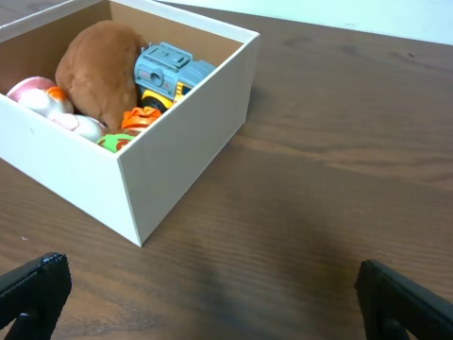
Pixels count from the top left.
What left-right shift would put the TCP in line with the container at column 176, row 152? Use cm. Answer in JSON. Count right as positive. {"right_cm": -2.5}
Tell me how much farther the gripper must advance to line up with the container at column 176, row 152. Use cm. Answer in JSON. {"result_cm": 13.7}
